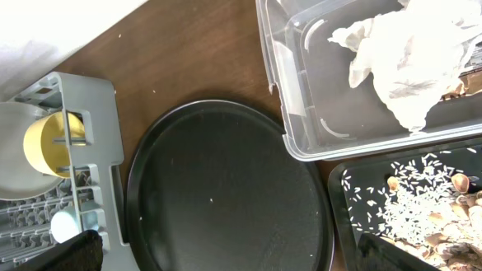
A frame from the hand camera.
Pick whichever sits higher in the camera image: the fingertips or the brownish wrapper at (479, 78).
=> the brownish wrapper at (479, 78)
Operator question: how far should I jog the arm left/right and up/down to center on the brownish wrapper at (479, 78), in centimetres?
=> 23.1 right and 2.7 up
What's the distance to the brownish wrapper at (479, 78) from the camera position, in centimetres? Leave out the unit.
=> 24.5
